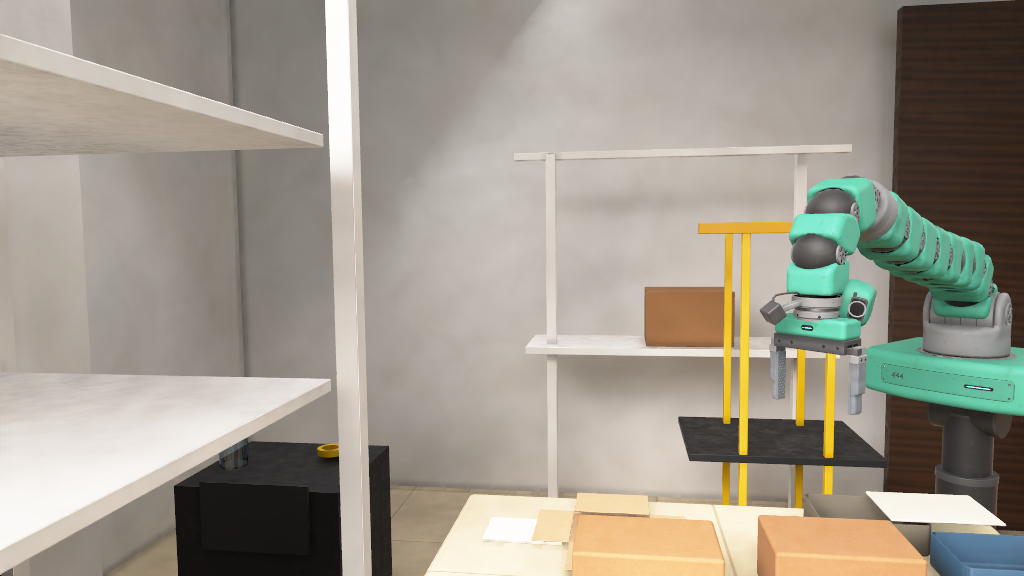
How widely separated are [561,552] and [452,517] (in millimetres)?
2311

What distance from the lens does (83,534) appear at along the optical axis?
2201 millimetres

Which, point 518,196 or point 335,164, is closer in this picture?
point 335,164

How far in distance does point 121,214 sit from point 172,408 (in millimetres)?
1867

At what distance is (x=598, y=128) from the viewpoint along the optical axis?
3469mm

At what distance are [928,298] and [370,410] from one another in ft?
9.058

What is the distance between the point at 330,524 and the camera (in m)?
2.264

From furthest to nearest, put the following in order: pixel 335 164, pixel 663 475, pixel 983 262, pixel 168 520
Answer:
pixel 663 475 > pixel 168 520 > pixel 335 164 > pixel 983 262

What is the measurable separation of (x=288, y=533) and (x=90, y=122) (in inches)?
59.05

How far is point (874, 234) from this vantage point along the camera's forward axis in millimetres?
1143

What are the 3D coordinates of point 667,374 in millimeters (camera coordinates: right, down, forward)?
(744, 414, 3512)

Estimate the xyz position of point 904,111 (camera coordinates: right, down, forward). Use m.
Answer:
(1.632, -0.734, 3.051)

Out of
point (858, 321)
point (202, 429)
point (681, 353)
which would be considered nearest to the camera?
point (858, 321)

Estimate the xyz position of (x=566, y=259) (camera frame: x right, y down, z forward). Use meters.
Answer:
(0.263, -0.137, 3.541)

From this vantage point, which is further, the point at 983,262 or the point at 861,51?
the point at 861,51

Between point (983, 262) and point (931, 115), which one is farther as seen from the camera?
point (931, 115)

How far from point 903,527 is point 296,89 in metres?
3.349

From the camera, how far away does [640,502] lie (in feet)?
4.341

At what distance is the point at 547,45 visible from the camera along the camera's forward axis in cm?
347.3

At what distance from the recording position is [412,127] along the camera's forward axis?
3.602 metres

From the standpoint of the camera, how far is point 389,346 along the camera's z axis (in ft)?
12.170

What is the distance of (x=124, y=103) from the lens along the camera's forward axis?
3.334ft

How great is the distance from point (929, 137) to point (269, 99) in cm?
304.4
